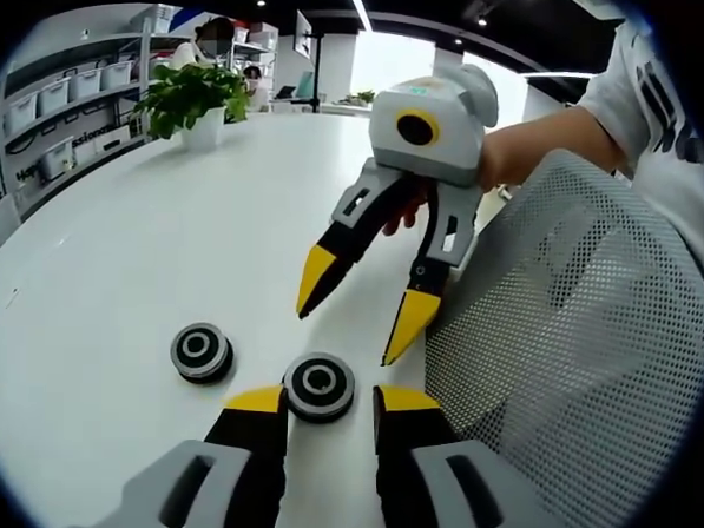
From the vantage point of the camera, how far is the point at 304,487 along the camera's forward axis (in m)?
0.094

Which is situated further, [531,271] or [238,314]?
[238,314]

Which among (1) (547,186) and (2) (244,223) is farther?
(2) (244,223)

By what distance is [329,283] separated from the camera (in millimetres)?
170

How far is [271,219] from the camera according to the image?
0.300 meters

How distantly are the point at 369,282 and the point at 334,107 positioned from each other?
3.191 m

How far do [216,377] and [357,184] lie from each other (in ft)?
0.550

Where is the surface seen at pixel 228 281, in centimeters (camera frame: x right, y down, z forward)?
(-11.2, 1.5, 20.8)

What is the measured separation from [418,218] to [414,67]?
545.5 cm

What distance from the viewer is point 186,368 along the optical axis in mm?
119

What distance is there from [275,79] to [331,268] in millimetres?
5778

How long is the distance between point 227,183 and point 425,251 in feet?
1.245

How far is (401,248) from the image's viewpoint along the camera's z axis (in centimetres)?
28.4

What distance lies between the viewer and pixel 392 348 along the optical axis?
0.447 feet

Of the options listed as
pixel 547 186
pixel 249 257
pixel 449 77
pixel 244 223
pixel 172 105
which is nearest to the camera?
pixel 449 77

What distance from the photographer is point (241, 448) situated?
0.188 feet

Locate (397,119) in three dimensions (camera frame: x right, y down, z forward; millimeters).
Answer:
(28, -86, 129)

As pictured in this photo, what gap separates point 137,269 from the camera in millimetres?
198

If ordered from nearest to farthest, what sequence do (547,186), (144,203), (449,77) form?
(449,77)
(547,186)
(144,203)

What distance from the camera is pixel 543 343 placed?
12.2cm

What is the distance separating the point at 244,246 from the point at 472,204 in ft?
0.720

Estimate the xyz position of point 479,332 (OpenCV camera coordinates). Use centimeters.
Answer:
(10.3, 5.4, 17.7)

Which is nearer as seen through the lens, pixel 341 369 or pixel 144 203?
pixel 341 369
